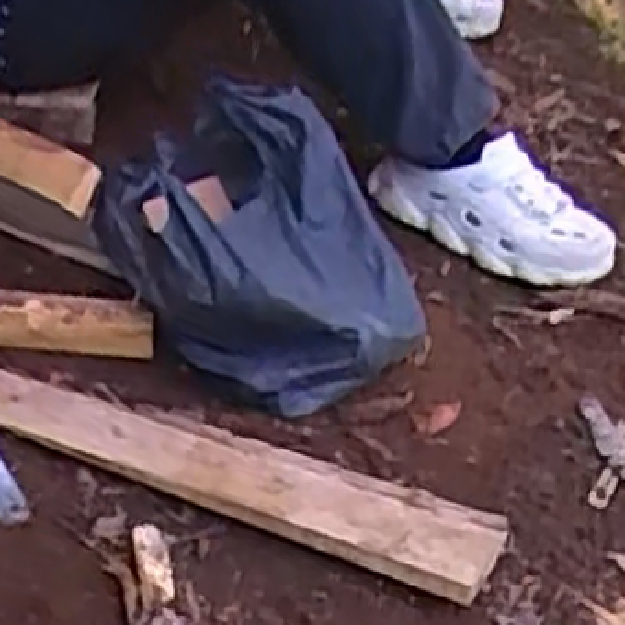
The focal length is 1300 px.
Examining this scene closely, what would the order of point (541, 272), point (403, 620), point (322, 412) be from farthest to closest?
1. point (541, 272)
2. point (322, 412)
3. point (403, 620)

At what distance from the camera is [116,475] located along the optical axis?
1003 millimetres

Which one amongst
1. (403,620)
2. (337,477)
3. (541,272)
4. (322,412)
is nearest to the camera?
(403,620)

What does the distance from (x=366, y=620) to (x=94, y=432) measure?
0.28 m

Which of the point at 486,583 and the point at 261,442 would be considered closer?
the point at 486,583

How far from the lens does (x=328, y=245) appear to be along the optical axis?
1.16m

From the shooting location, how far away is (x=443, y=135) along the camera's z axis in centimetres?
145.8

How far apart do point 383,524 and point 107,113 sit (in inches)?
29.88

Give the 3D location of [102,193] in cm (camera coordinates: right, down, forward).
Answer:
(-19.0, -10.7, 118.5)

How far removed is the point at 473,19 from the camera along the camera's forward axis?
6.361 ft

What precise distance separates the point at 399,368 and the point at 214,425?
173 mm

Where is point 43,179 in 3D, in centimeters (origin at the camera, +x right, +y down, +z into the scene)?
(-22.9, -11.3, 111.2)

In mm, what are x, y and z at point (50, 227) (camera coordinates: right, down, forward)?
(-255, -83, 1272)

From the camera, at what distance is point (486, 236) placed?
1348mm

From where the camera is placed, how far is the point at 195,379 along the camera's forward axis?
112.7 centimetres

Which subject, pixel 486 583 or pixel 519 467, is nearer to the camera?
pixel 486 583

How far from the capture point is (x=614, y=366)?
48.34 inches

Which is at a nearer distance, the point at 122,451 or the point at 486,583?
the point at 486,583

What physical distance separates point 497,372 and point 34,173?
443 mm

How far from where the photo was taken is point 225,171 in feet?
4.05

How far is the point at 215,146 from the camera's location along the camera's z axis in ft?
4.08

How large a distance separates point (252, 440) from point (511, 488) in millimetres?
207

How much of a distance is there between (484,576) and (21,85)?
2.855ft
